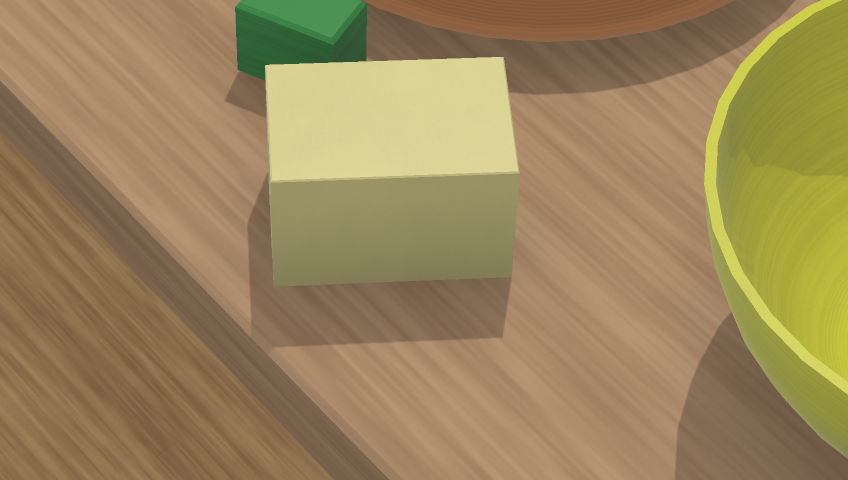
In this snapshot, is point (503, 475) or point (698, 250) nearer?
point (503, 475)

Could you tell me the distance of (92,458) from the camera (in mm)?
1720

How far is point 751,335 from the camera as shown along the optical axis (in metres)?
0.63

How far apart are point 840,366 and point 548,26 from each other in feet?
0.48

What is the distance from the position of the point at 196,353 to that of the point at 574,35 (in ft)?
3.43

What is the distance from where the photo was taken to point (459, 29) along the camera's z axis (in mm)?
767

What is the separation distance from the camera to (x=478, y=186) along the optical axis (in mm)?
692

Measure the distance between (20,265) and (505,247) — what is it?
116.4 cm

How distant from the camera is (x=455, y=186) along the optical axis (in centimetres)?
69.2

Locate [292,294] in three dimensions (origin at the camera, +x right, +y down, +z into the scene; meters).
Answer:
(-0.037, 0.015, 0.716)

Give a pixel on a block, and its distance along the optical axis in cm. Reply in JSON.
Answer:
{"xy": [391, 171], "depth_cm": 68.8}

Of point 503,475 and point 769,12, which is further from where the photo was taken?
point 769,12

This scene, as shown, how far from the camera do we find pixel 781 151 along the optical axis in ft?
2.31

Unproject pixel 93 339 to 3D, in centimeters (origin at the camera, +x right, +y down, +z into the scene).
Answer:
(-23.2, 7.0, 178.9)

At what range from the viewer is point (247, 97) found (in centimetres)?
76.7

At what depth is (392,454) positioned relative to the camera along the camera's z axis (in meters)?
0.68

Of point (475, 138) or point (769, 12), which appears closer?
point (475, 138)

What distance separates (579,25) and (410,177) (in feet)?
0.36
